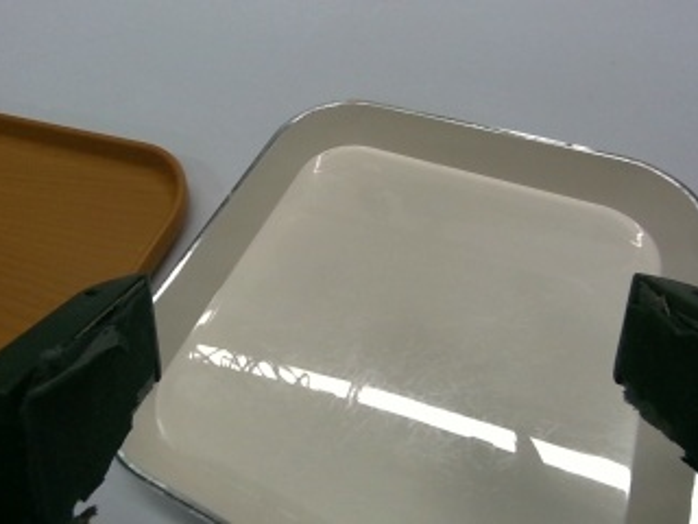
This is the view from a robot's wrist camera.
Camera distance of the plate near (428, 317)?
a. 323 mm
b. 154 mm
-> b
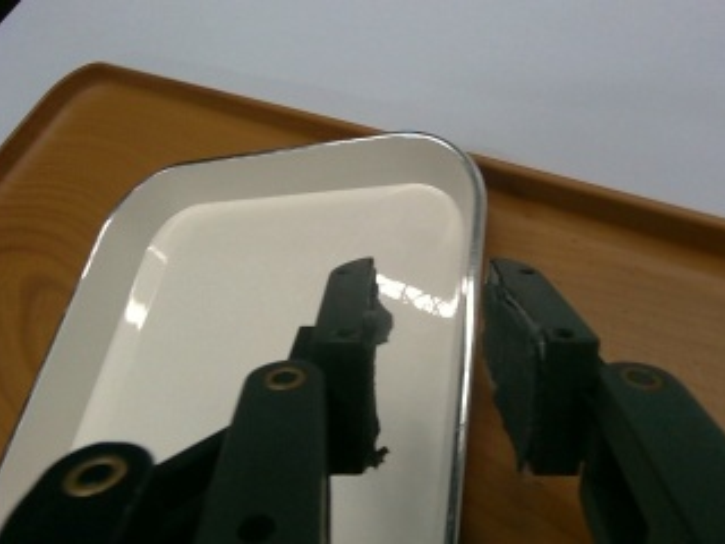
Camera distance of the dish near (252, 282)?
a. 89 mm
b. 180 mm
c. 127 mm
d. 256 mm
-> b
